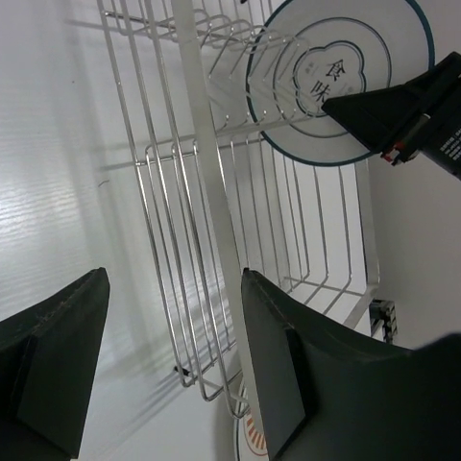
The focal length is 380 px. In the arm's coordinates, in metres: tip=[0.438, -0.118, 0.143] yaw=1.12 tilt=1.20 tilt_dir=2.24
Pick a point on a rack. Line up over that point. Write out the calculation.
Rack: pixel (215, 186)
Going straight down, the gripper lands at: (21, 279)
Error right in the picture ~ 0.063 m
Error up in the picture ~ 0.053 m
Picture right, in the arm's axes = (cos(yaw), sin(yaw)) = (cos(1.12), sin(1.12)) = (0.436, 0.900)
Picture up, in the arm's axes = (-sin(yaw), cos(yaw)) = (-0.900, 0.436)
Move = error right * picture right + error up * picture up = 0.063 * (0.436, 0.900) + 0.053 * (-0.900, 0.436) = (-0.020, 0.080) m
New position = tip + move = (0.438, -0.118) + (-0.020, 0.080) = (0.418, -0.038) m
Length of the move = sqrt((-0.020)**2 + 0.080**2) = 0.082 m
Lined up before the move (within 0.02 m)? 0.082 >= 0.02, so no
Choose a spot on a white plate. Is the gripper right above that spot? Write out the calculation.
White plate: pixel (355, 45)
Going straight down, the gripper lands at: (21, 279)
Error right in the picture ~ 0.281 m
Error up in the picture ~ 0.239 m
Picture right, in the arm's axes = (cos(yaw), sin(yaw)) = (cos(1.12), sin(1.12)) = (0.436, 0.900)
Picture up, in the arm's axes = (-sin(yaw), cos(yaw)) = (-0.900, 0.436)
Move = error right * picture right + error up * picture up = 0.281 * (0.436, 0.900) + 0.239 * (-0.900, 0.436) = (-0.093, 0.357) m
New position = tip + move = (0.438, -0.118) + (-0.093, 0.357) = (0.345, 0.239) m
Length of the move = sqrt((-0.093)**2 + 0.357**2) = 0.369 m
Lined up (within 0.02 m)? 0.369 >= 0.02, so no
